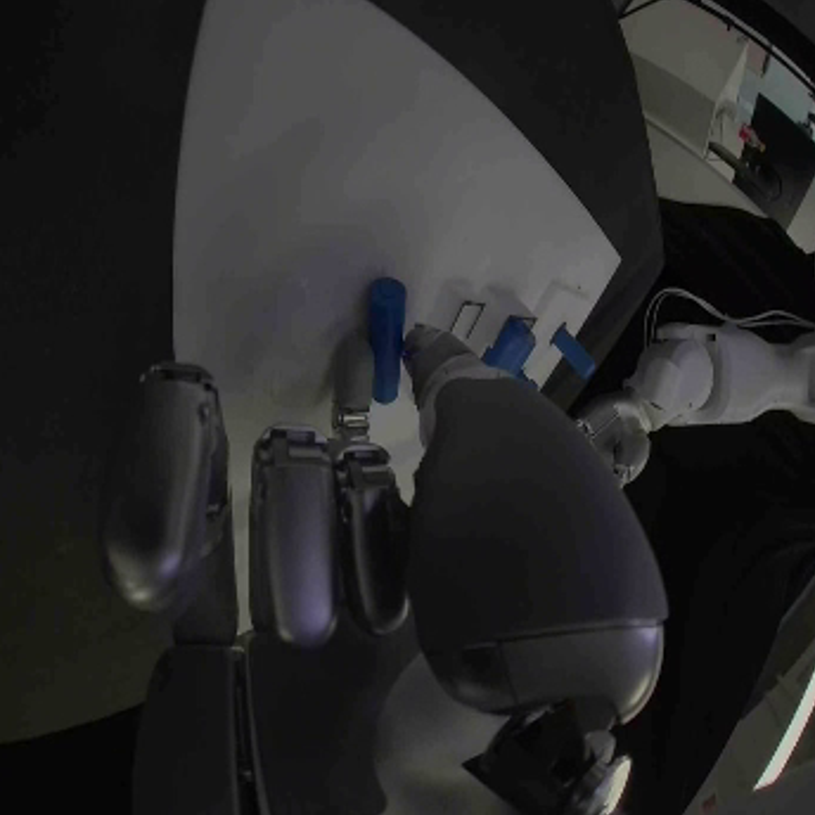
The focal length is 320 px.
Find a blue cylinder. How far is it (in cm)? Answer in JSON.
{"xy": [389, 299], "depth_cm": 11.4}
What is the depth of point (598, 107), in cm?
12.7
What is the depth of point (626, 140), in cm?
16.3
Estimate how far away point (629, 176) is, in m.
0.195
